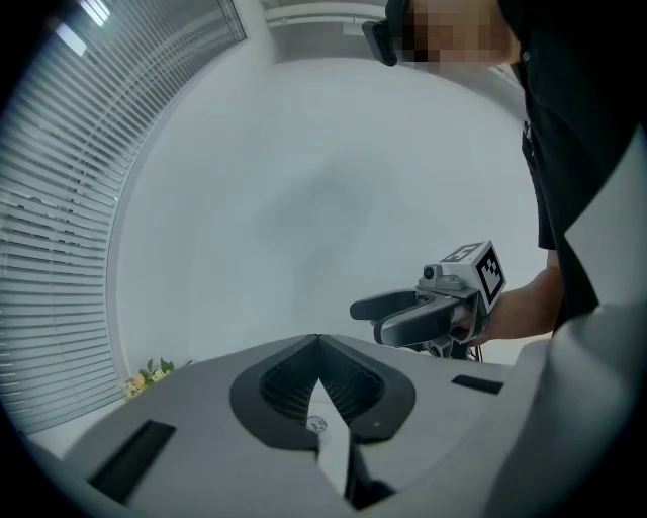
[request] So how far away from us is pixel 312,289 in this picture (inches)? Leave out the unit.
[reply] 17.3
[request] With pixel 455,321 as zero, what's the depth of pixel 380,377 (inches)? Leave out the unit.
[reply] -2.7
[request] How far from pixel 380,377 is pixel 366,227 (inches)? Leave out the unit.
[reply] 17.2
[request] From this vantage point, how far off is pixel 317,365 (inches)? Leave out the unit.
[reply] 3.9
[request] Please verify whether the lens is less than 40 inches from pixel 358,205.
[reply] yes
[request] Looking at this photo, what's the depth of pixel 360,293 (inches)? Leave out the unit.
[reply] 16.8
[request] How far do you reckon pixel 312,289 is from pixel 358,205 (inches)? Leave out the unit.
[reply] 11.6
